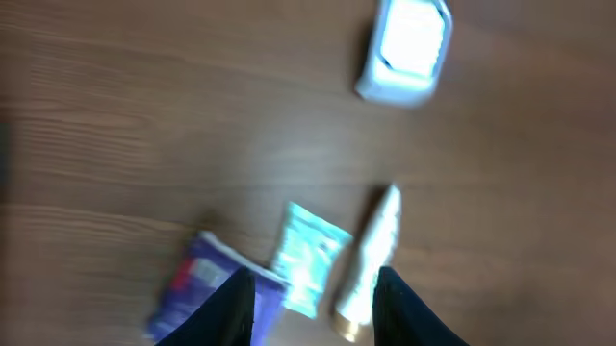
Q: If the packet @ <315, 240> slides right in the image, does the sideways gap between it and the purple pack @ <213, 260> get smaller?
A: No
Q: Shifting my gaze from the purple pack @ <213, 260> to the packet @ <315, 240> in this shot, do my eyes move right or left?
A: Right
